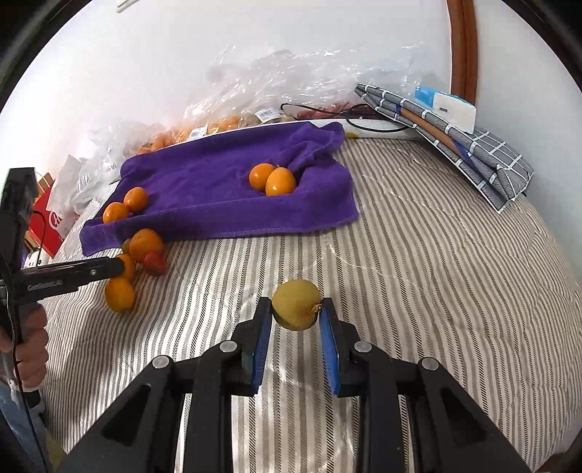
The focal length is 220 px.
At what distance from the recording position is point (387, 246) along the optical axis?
0.19 metres

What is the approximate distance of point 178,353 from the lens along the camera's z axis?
141mm

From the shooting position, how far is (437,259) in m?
0.17

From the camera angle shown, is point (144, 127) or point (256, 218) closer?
point (256, 218)

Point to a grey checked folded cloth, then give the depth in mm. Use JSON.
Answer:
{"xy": [458, 138], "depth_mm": 204}

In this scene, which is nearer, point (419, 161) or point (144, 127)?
point (419, 161)

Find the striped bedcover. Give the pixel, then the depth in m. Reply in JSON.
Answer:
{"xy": [437, 255], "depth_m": 0.171}

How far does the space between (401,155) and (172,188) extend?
13.92 inches

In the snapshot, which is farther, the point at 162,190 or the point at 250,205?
the point at 162,190

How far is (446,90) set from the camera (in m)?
0.38

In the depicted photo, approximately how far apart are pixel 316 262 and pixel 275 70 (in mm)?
434

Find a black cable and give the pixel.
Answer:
(369,130)

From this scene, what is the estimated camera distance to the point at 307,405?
0.369ft

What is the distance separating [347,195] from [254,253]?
0.351 feet

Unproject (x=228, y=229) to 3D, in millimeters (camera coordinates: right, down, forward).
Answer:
(-63, -17, 205)

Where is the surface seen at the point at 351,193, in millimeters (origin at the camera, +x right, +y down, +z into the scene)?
(58, -56, 222)

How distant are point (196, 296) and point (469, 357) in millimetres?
223

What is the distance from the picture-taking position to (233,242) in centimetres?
21.3

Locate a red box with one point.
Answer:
[47, 222]

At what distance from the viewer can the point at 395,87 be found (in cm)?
36.6

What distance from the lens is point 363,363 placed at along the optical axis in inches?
2.78

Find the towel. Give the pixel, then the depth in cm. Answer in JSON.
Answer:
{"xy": [226, 193], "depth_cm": 26.1}

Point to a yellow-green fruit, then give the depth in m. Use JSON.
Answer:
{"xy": [295, 307], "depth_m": 0.111}
